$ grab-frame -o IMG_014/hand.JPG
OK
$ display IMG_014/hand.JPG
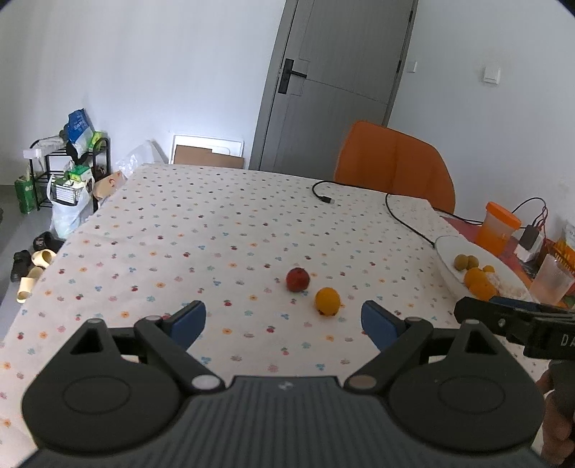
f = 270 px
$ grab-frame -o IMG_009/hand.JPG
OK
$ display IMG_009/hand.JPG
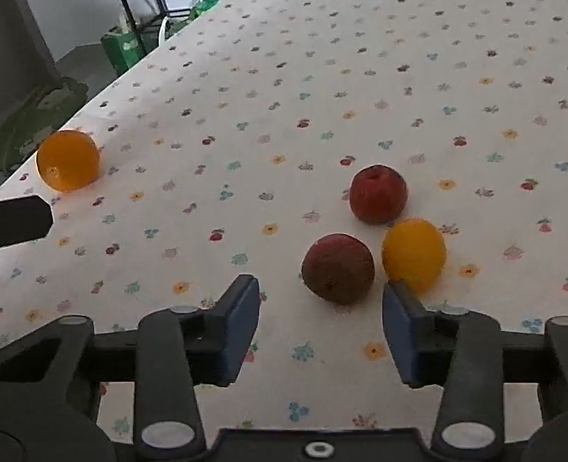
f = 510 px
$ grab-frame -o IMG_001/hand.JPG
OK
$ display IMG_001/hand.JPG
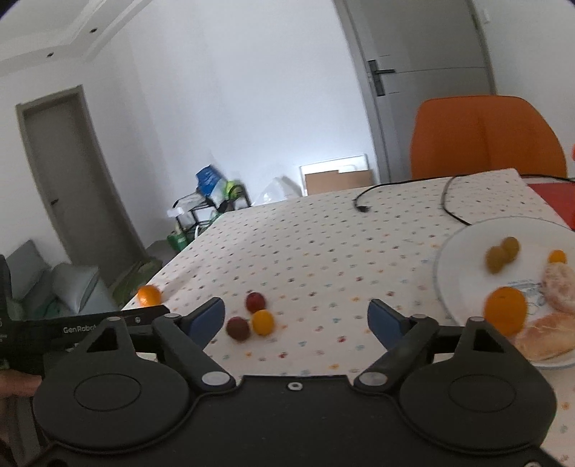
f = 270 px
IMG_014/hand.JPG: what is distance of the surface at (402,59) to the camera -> Approx. 1.411 meters
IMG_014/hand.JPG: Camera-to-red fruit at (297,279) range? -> Approx. 0.263 meters
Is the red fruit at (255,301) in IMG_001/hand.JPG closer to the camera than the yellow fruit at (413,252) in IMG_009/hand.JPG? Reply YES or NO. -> NO
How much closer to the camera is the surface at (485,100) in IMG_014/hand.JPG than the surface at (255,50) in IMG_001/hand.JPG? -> 0.613 meters
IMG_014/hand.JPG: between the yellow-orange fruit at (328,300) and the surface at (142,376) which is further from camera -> The yellow-orange fruit at (328,300)
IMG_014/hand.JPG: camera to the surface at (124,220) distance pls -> Approx. 0.302 meters
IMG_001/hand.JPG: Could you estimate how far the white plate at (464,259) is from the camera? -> Approx. 0.238 meters
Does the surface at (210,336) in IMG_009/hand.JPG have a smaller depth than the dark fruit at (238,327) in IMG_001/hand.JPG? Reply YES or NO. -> YES
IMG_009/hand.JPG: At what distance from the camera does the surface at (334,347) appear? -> Approx. 0.180 meters
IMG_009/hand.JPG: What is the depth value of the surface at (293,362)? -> Approx. 0.180 meters
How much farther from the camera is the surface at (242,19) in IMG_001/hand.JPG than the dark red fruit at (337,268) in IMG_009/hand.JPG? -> 1.175 meters
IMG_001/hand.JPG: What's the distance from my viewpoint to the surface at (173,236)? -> Approx. 2.163 meters
